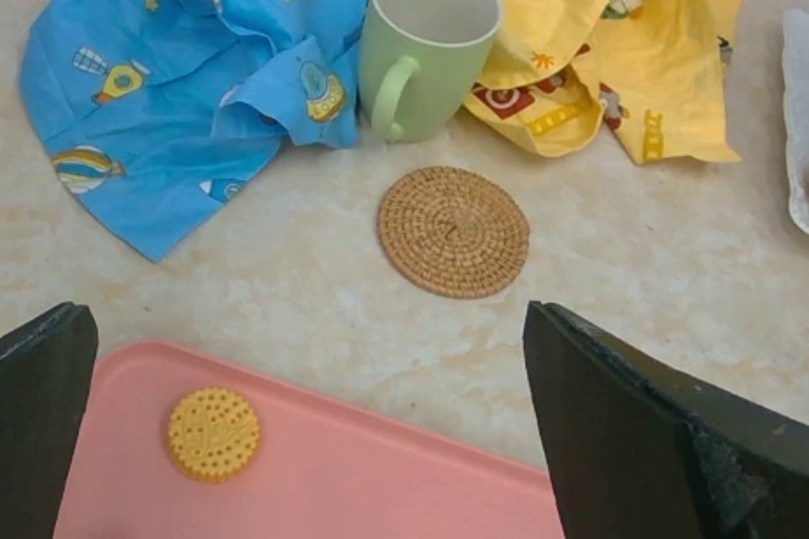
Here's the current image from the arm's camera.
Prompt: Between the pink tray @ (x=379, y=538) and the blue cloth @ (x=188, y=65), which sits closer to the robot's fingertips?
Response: pink tray

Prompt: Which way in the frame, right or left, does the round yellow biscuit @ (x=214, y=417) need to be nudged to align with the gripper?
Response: right

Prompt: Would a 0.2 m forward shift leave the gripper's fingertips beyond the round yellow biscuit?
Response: Yes.

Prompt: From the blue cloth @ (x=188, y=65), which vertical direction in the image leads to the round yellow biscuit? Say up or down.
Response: down

